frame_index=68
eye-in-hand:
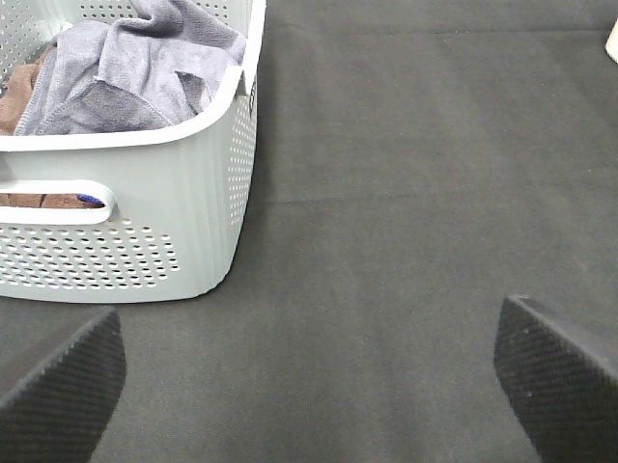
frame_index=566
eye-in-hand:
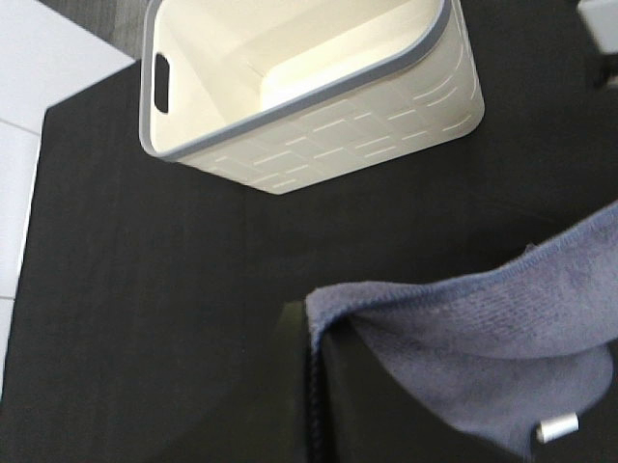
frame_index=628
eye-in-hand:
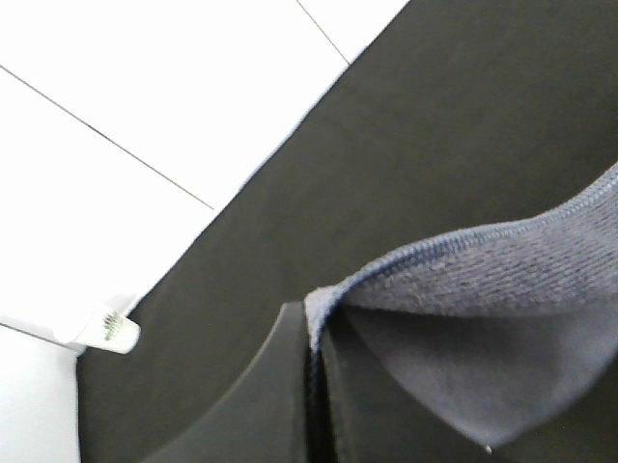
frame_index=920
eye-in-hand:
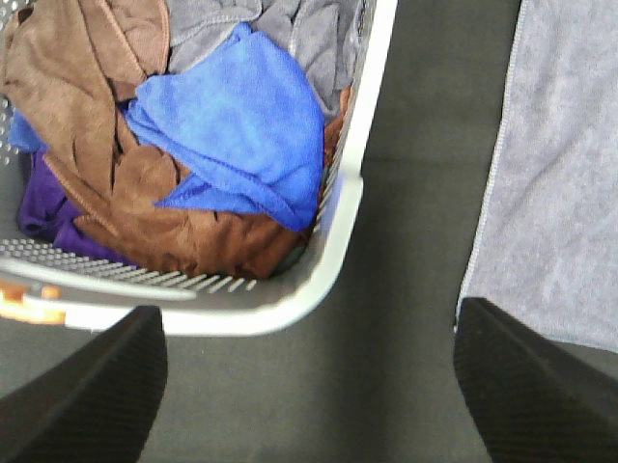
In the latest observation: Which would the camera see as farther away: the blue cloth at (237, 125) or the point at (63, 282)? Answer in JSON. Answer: {"value": "blue cloth at (237, 125)"}
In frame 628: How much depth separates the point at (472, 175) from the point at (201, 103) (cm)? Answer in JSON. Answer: {"value_cm": 23.4}
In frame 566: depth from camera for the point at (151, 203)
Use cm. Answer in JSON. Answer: {"value_cm": 81.3}
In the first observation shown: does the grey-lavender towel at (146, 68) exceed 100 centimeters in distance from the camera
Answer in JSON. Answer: {"value": false}
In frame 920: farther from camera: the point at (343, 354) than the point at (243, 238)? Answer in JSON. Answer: {"value": true}
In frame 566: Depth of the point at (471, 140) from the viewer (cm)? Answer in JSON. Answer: {"value_cm": 53.7}
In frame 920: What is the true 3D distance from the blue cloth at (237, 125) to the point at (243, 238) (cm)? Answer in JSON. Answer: {"value_cm": 8.4}
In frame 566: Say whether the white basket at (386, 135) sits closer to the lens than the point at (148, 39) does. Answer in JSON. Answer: {"value": true}
